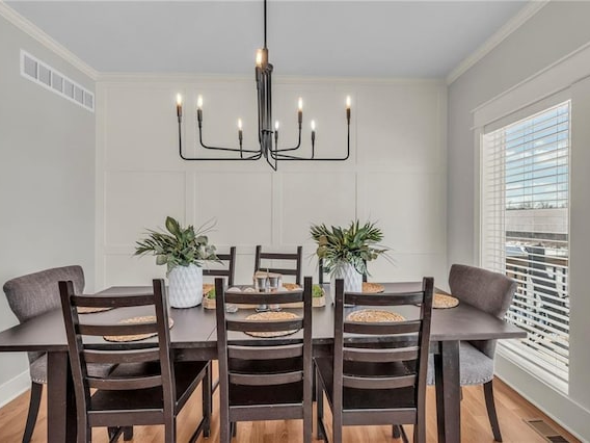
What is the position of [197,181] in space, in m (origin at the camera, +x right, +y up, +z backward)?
(-0.97, 0.40, -3.59)

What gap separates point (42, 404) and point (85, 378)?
1453 millimetres

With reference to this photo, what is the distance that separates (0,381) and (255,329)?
221cm

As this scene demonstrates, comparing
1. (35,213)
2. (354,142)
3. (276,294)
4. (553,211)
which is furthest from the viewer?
(354,142)

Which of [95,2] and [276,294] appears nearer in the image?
[276,294]

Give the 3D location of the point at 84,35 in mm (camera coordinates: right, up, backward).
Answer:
(-1629, 1437, -2808)

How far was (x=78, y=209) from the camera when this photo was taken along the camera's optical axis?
331 cm

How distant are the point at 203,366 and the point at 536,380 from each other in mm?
2157

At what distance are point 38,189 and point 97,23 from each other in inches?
51.8

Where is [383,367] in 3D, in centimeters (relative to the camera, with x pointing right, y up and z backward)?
(44, -73, -178)

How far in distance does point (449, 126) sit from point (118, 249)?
139 inches

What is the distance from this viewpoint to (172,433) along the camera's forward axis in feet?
4.89

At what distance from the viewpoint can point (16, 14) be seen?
2.52 metres

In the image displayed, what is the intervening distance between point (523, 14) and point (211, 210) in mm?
2967

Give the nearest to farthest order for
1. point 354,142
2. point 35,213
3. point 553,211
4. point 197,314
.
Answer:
point 197,314, point 553,211, point 35,213, point 354,142

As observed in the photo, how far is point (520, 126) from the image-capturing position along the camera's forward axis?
2589 mm

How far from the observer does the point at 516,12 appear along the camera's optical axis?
7.91ft

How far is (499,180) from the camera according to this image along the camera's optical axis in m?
2.85

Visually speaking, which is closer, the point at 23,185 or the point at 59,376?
the point at 59,376

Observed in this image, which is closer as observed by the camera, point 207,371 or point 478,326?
point 478,326

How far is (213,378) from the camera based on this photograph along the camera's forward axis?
2.86 metres

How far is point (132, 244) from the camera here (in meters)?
3.59

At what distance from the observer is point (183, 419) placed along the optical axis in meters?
2.26
